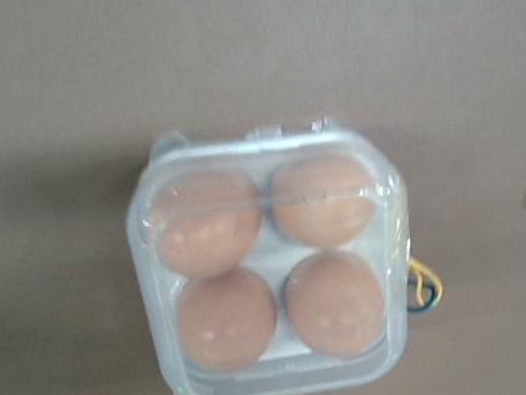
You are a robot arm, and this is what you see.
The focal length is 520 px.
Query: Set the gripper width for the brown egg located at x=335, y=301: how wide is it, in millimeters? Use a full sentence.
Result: Side to side, the width of the brown egg located at x=335, y=301 is about 41 mm.
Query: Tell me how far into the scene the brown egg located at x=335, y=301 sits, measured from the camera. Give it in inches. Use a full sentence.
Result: From the lens, the brown egg located at x=335, y=301 is about 8.3 in away.
